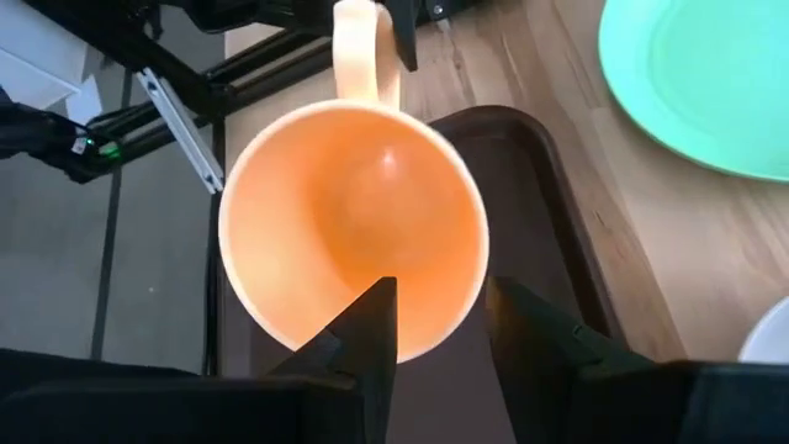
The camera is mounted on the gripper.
- If the image were cropped to keep only x >= width / 2, would the part of the white bowl at (x=766, y=349) be cut out?
= no
- Which side should I shove the white bowl at (x=766, y=349) from, right or left, so it slides out of the frame across the closer side edge?
= left
- Suppose a robot drags the plate at (x=694, y=53) a little to the left. Relative to the image, is that away from the centre or toward the centre?
= toward the centre
